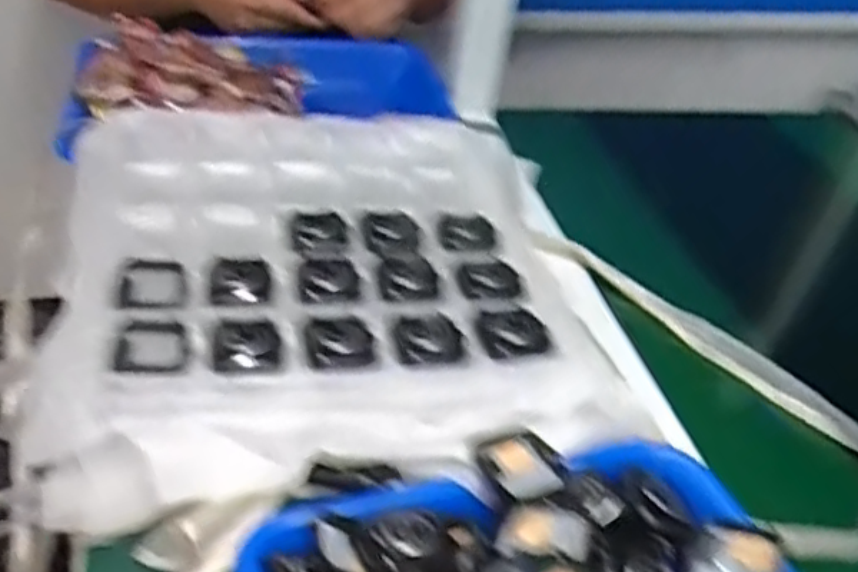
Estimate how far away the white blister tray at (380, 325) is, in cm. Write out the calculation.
Edges: (15, 477), (615, 366)
Real size: about 38.8 cm
Size in the image = sqrt((615 - 15)^2 + (477 - 366)^2) = 610 px
Focal length: about 840 px
Depth = focal length * real size / size in the image = 840 * 38.8 / 610 = 53.4 cm
